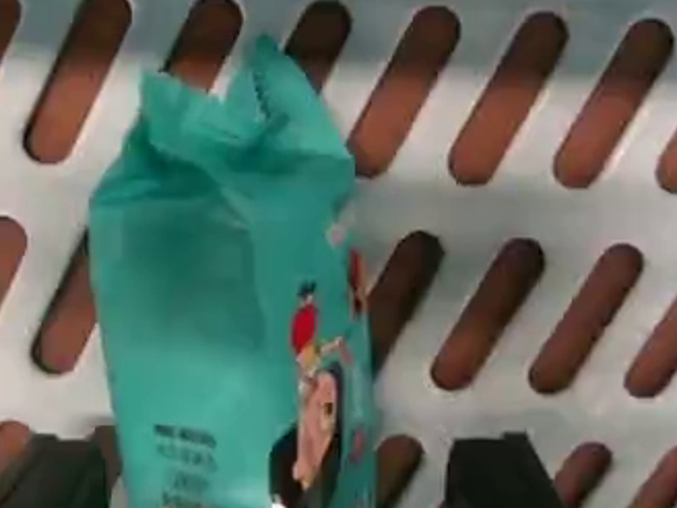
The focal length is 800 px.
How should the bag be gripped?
Gently, without crushing it.
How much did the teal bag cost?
I can't tell the bag's price from this photo.
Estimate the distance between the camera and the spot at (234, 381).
0.127 m
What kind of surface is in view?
It is a pale grey or white surface with rows of slanted, rounded slots.
